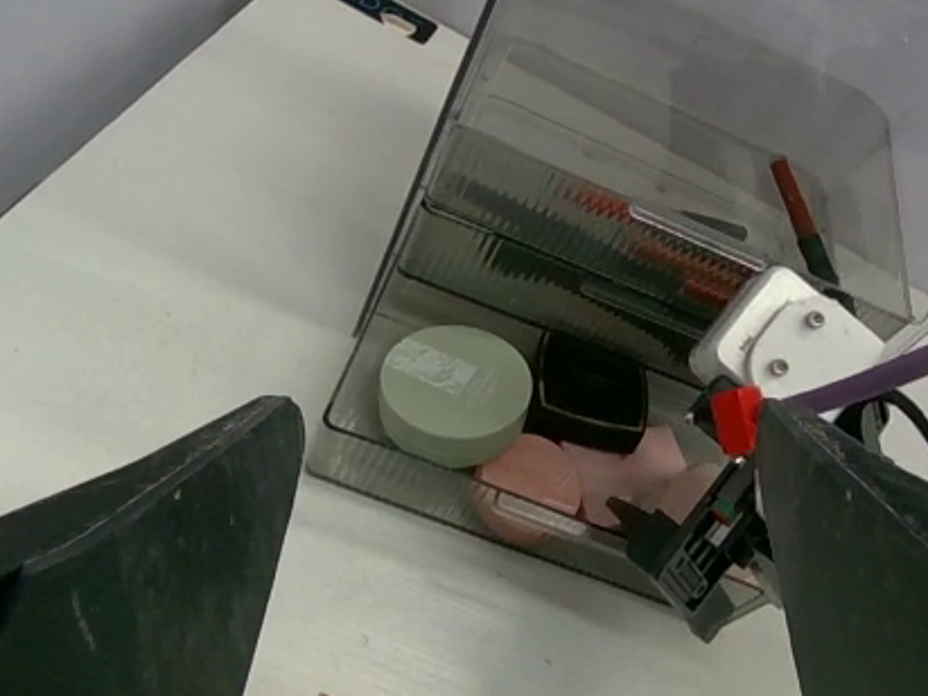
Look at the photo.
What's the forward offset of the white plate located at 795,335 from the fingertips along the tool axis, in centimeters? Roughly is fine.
9 centimeters or so.

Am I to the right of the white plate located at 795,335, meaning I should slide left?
Nope.

